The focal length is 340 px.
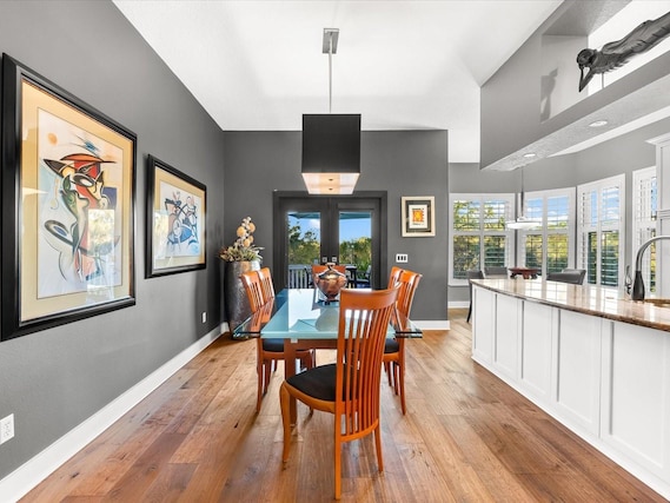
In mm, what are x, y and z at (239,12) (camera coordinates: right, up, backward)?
(-700, 1751, -2473)

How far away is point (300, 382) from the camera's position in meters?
1.85

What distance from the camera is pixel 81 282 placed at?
2010 millimetres

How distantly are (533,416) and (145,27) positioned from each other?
4.13 metres

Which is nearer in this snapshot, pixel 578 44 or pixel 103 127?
pixel 103 127

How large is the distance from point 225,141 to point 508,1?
384 centimetres

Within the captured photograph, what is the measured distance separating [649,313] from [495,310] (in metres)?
1.36

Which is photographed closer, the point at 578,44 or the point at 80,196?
the point at 80,196

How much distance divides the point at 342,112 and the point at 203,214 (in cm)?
213

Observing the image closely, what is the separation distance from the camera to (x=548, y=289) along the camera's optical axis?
2937 millimetres

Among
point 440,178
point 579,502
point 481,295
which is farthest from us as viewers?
point 440,178

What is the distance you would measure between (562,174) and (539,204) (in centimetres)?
65

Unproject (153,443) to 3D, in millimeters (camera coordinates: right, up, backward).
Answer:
(-1127, -1191, -2092)

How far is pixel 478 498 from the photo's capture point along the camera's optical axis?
166cm

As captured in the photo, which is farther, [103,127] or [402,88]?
[402,88]

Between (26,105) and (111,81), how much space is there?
0.85 m

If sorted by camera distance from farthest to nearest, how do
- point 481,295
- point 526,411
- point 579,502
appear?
point 481,295
point 526,411
point 579,502

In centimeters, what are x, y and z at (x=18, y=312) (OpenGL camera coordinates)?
(-151, -29, -159)

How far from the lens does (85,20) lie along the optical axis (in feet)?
6.78

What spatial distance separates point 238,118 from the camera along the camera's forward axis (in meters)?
4.51

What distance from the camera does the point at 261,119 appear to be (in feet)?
15.0

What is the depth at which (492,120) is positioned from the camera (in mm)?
3542

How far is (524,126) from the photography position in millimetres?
3049
